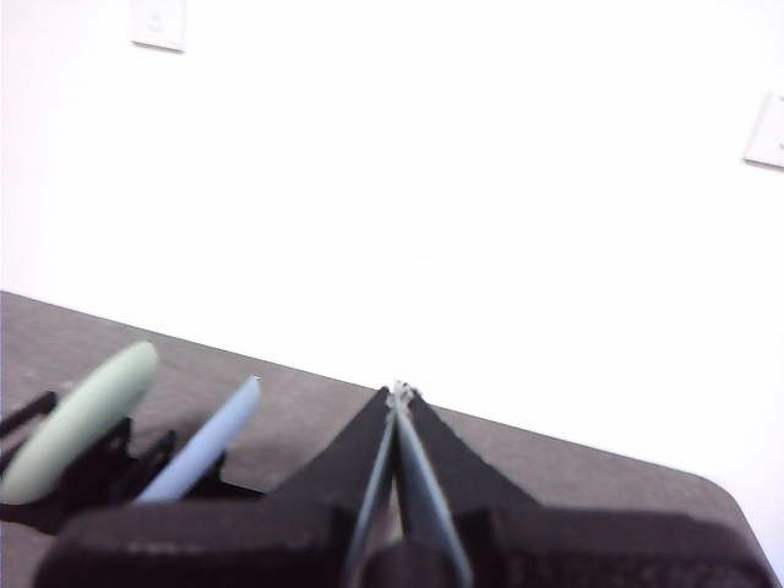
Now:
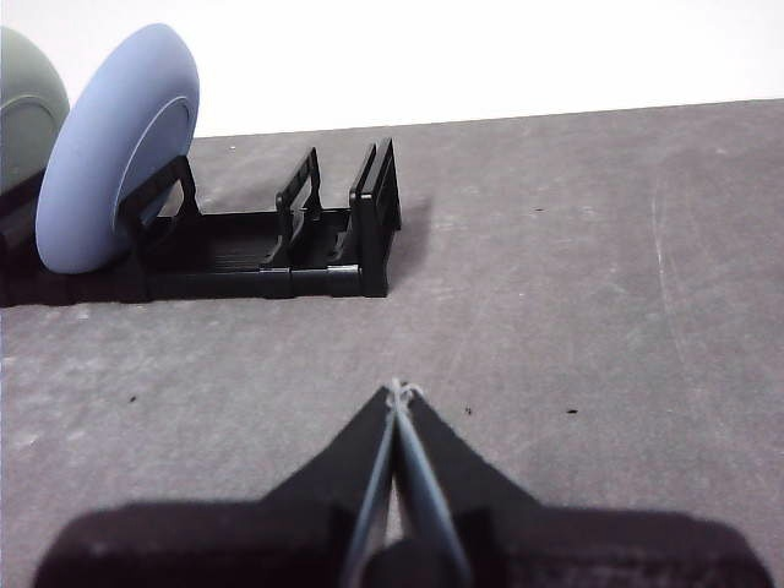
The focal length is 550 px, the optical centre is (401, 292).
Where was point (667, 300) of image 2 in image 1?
out of view
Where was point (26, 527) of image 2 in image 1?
out of view
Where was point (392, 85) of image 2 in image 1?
[399, 361]
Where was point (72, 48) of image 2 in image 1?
[163, 258]
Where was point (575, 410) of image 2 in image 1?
out of view
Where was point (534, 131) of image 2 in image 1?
[497, 440]
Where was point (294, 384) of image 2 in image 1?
out of view
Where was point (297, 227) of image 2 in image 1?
hidden
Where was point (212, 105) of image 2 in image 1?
[255, 329]
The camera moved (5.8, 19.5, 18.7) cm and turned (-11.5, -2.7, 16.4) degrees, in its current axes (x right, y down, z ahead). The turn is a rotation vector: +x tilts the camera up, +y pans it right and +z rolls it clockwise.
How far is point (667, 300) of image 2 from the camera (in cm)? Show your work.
In image 1: out of view, so can't triangulate
Estimated depth ≈ 35.7 cm
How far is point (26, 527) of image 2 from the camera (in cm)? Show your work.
In image 1: out of view, so can't triangulate
Estimated depth ≈ 25.6 cm
